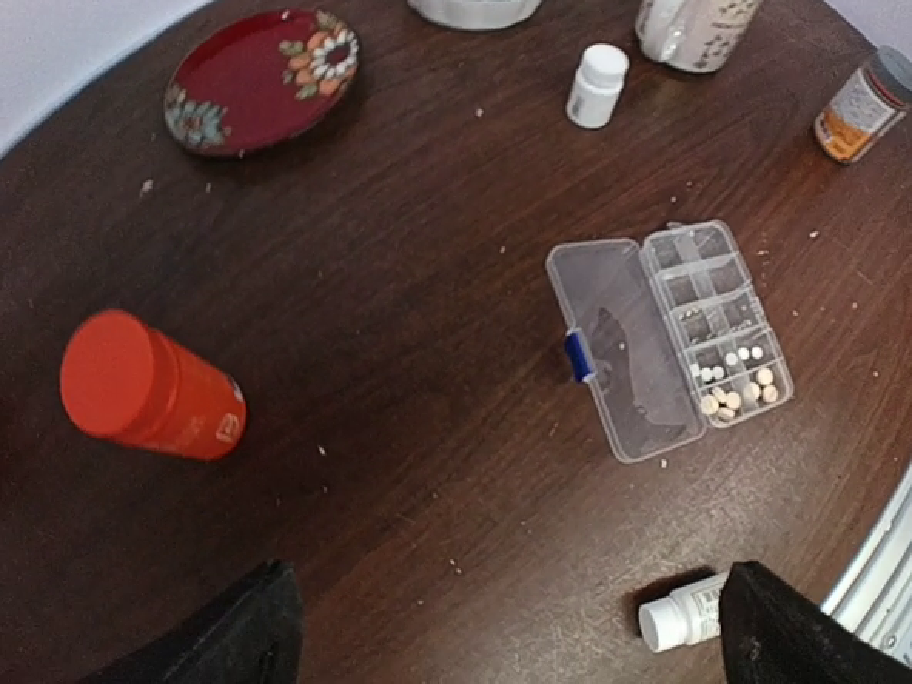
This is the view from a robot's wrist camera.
In a per-half count of items, which half's total, right or left, does the orange bottle seen at (134,390) not add to? Right.
After a 90-degree counterclockwise rotation of the image, is the orange bottle seen at (134,390) positioned below or above the white cap seen at (663,618)? Below.
Would cropping away the left half of the photo leave the white cap seen at (663,618) in it? Yes.
